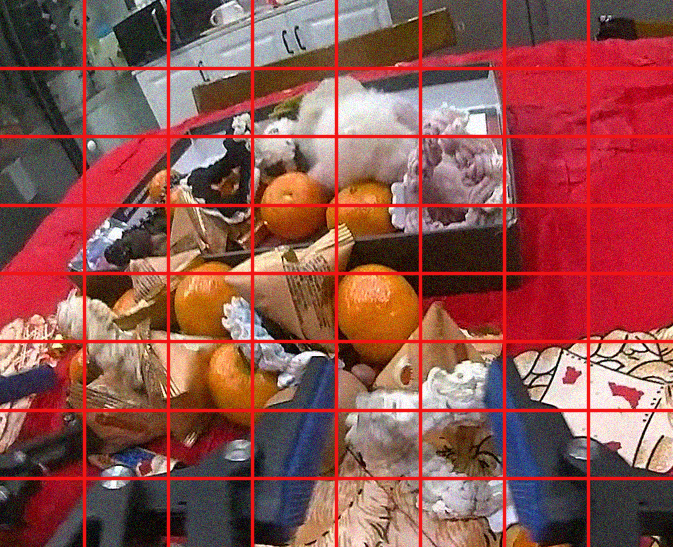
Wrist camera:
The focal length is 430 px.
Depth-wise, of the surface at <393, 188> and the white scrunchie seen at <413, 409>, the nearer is the white scrunchie seen at <413, 409>.
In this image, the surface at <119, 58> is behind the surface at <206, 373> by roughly 168.4 centimetres.
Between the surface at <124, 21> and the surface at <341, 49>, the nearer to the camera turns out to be the surface at <341, 49>.
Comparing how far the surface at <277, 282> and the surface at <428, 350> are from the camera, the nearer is the surface at <428, 350>.
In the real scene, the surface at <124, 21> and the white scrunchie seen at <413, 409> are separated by 220.1 centimetres, point to point.
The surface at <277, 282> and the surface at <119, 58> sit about 233.3 centimetres from each other.
